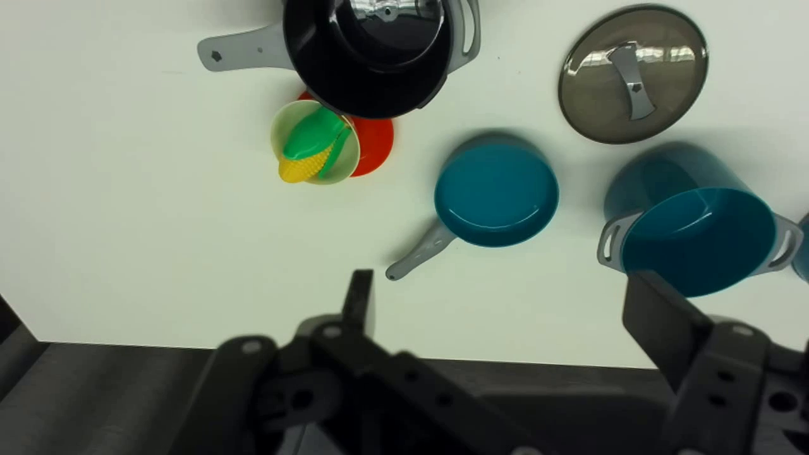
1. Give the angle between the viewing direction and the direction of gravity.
37°.
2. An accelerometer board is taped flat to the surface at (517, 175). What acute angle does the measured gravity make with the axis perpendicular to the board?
7°.
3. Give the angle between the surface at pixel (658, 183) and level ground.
85°.
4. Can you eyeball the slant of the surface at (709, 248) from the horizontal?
88°.
